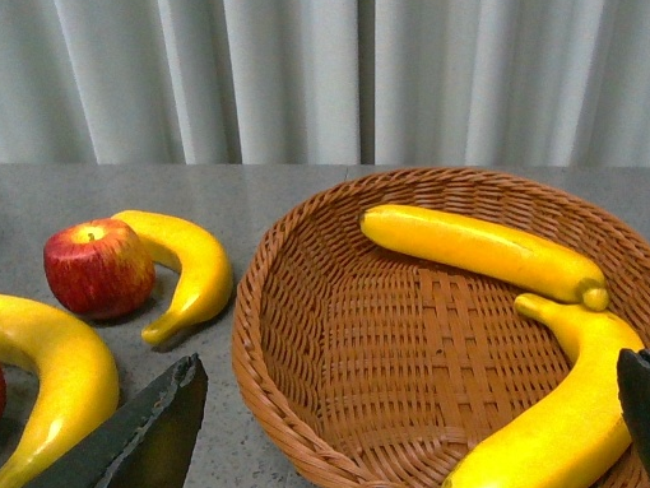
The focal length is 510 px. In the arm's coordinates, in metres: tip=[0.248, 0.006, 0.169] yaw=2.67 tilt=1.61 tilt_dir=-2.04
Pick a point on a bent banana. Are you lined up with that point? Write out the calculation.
Bent banana: pixel (560, 427)
Where the gripper would land if lowered vertically: below the picture
Gap right in the picture ≈ 0.078 m
Gap up in the picture ≈ 0.081 m
Picture right, in the arm's axes = (cos(yaw), sin(yaw)) = (cos(2.67), sin(2.67)) = (-0.891, 0.454)
Picture up, in the arm's axes = (-sin(yaw), cos(yaw)) = (-0.454, -0.891)
Move = gap right × picture right + gap up × picture up = 0.078 × (-0.891, 0.454) + 0.081 × (-0.454, -0.891) = (-0.106, -0.037) m
Goal = tip + move = (0.248, 0.006) + (-0.106, -0.037) = (0.142, -0.031) m
Distance to move = √((-0.106)² + (-0.037)²) = 0.112 m
Lined up (within 0.02 m)? 0.112 ≥ 0.02, so no
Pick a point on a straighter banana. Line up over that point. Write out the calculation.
Straighter banana: pixel (482, 250)
Where the gripper would land if lowered vertically: below the picture
Gap right in the picture ≈ 0.080 m
Gap up in the picture ≈ 0.253 m
Picture right, in the arm's axes = (cos(yaw), sin(yaw)) = (cos(2.67), sin(2.67)) = (-0.891, 0.454)
Picture up, in the arm's axes = (-sin(yaw), cos(yaw)) = (-0.454, -0.891)
Move = gap right × picture right + gap up × picture up = 0.080 × (-0.891, 0.454) + 0.253 × (-0.454, -0.891) = (-0.186, -0.189) m
Goal = tip + move = (0.248, 0.006) + (-0.186, -0.189) = (0.062, -0.183) m
Distance to move = √((-0.186)² + (-0.189)²) = 0.265 m
Already lined up (within 0.02 m)? 0.265 ≥ 0.02, so no
